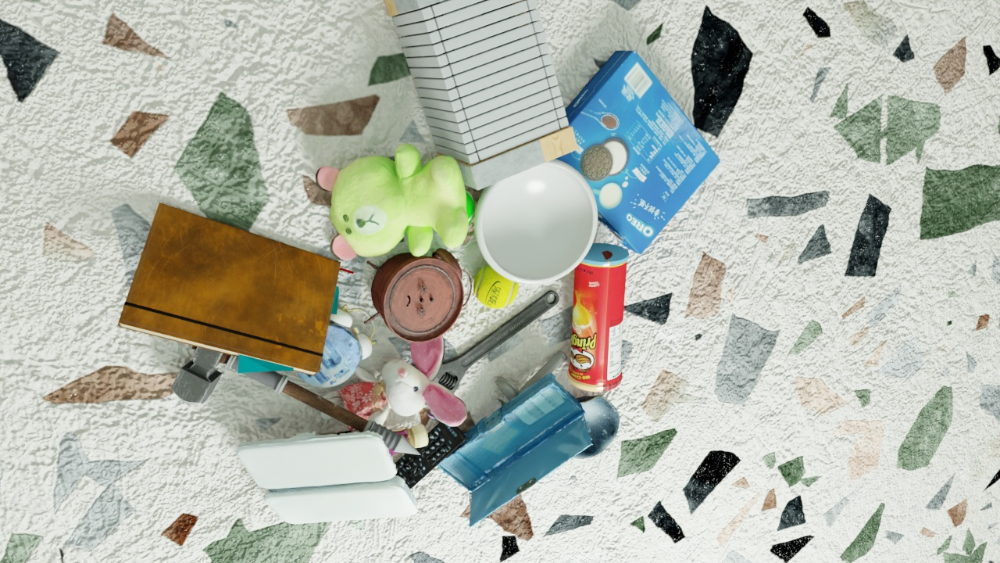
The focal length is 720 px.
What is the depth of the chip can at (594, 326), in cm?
109.3
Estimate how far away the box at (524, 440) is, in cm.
106.1
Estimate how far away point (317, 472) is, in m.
0.95
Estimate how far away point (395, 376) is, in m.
0.96
